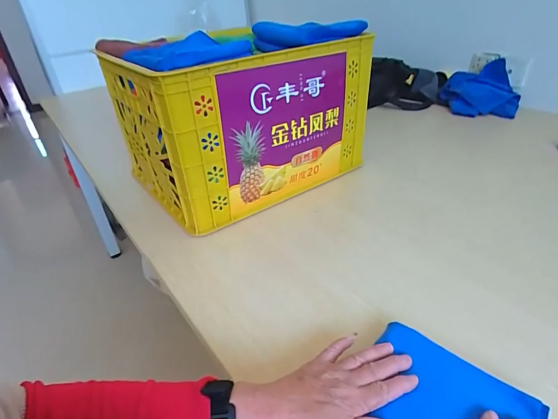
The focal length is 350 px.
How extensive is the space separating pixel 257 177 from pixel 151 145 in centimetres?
21.0

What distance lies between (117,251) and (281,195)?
163.0cm

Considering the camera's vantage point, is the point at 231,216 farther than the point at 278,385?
Yes

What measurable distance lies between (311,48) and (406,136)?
2.091 ft

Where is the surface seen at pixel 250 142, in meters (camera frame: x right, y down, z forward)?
(-0.053, -0.121, 0.638)

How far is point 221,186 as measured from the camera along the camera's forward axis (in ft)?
2.111

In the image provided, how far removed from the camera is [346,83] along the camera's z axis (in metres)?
0.752

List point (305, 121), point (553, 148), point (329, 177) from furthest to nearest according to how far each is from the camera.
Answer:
1. point (553, 148)
2. point (329, 177)
3. point (305, 121)

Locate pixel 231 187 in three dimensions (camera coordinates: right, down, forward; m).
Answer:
(-0.088, -0.041, 0.652)

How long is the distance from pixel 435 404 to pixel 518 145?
1.065m

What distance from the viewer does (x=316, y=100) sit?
720mm

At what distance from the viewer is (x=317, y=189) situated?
0.816 metres

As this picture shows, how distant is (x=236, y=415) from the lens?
308 mm

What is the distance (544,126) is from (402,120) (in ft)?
1.408

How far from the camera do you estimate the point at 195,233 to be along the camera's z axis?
664 mm

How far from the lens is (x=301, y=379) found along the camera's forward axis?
34.9 centimetres

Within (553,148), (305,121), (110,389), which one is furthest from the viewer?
(553,148)

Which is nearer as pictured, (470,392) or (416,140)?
(470,392)

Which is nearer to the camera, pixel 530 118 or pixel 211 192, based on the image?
pixel 211 192

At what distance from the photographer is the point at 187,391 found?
324 mm

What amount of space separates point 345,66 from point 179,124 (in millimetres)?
391

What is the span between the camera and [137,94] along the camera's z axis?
25.19 inches

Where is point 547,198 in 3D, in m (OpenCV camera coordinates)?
(0.756, -0.032, 0.994)
